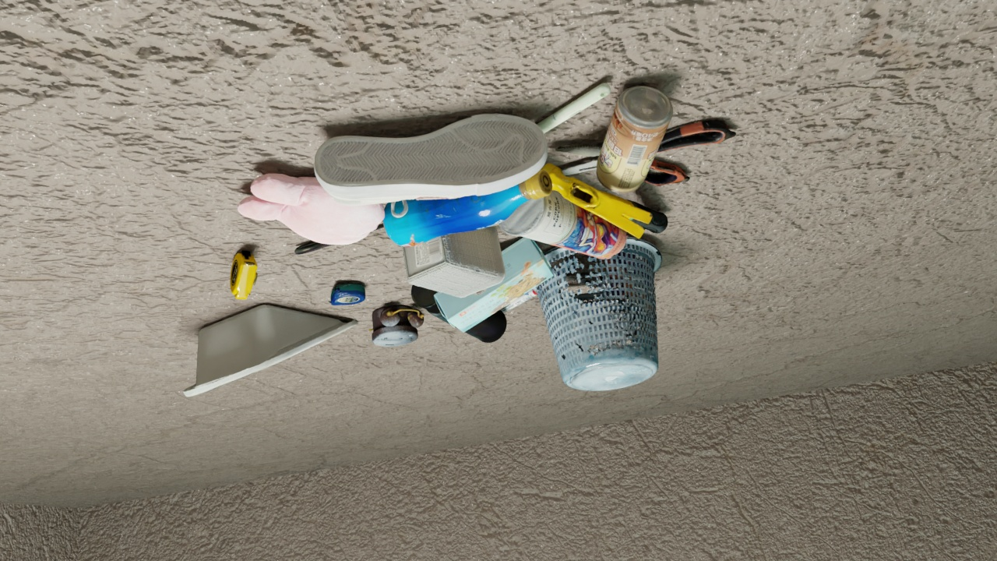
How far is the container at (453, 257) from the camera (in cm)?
95.6
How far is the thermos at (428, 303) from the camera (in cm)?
121.7
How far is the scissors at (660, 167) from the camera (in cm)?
86.6
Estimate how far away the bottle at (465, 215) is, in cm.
82.9
